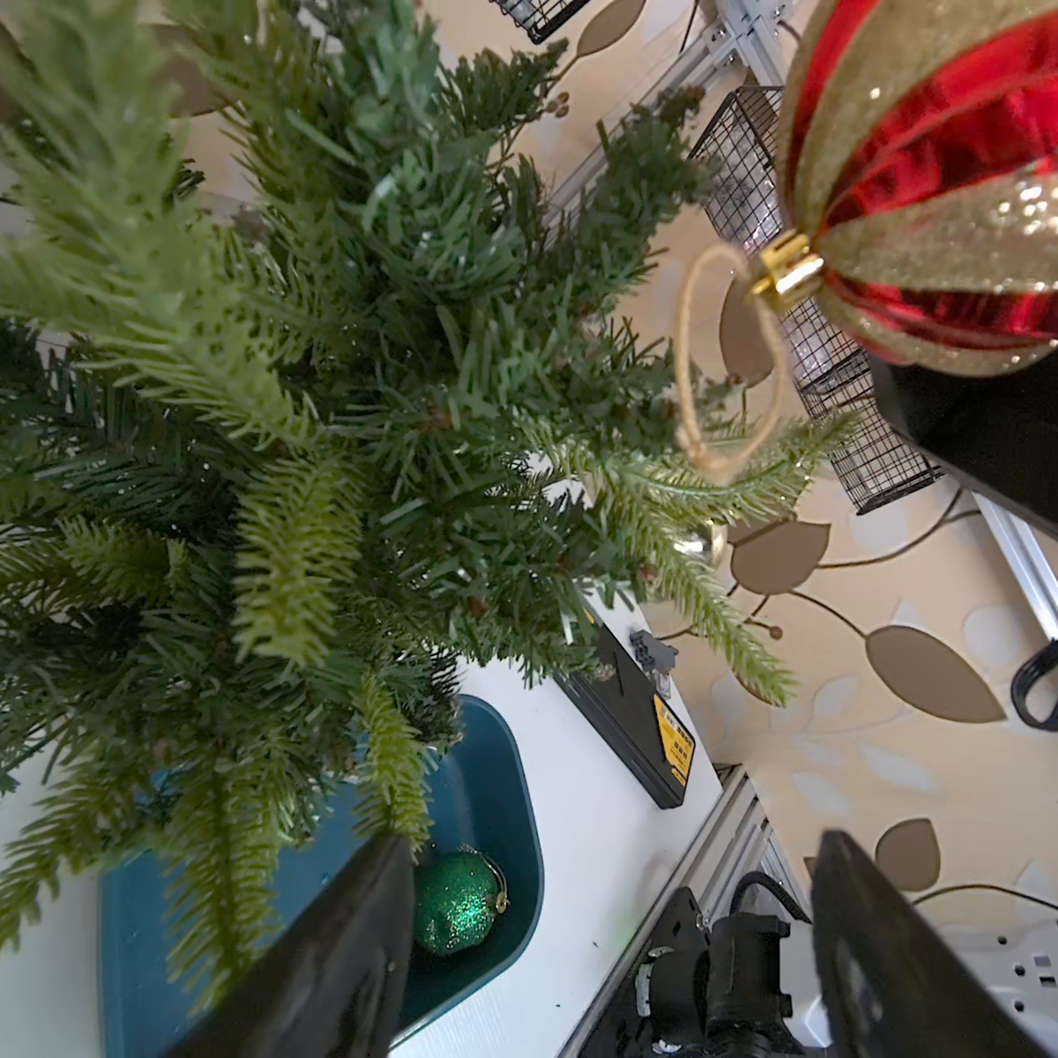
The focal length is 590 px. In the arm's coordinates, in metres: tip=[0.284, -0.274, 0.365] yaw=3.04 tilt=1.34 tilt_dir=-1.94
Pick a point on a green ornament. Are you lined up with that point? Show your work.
Green ornament: at (460, 894)
Spot straight below the gripper: (38, 1026)
Offset right in the image ≈ 0.177 m
Offset up in the image ≈ 0.071 m
Image right, in the arm's axes = (cos(yaw), sin(yaw)) = (cos(3.04), sin(3.04)) = (-0.995, 0.101)
Image up, in the arm's axes = (-sin(yaw), cos(yaw)) = (-0.101, -0.995)
Move = offset right × image right + offset up × image up = 0.177 × (-0.995, 0.101) + 0.071 × (-0.101, -0.995) = (-0.183, -0.053) m
New position = tip + move = (0.284, -0.274) + (-0.183, -0.053) = (0.101, -0.327) m
Length of the move = √((-0.183)² + (-0.053)²) = 0.191 m
Lined up (within 0.02 m)? 0.191 ≥ 0.02, so no
